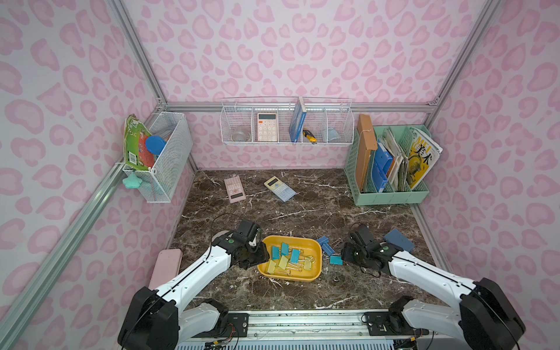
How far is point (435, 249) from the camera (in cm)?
94.7
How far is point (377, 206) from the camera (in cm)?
107.1
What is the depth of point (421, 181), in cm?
104.7
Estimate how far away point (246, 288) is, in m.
0.830
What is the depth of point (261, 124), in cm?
96.0
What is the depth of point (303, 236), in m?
0.971
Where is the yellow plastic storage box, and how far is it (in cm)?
(298, 258), 88.7 cm
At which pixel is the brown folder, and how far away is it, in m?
(367, 142), 0.852 m
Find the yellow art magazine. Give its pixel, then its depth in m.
(421, 163), 1.015 m
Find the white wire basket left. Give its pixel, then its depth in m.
(157, 180), 0.723 m
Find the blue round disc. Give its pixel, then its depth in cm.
(155, 145), 77.1 cm
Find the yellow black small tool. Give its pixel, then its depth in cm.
(312, 138), 94.1 cm
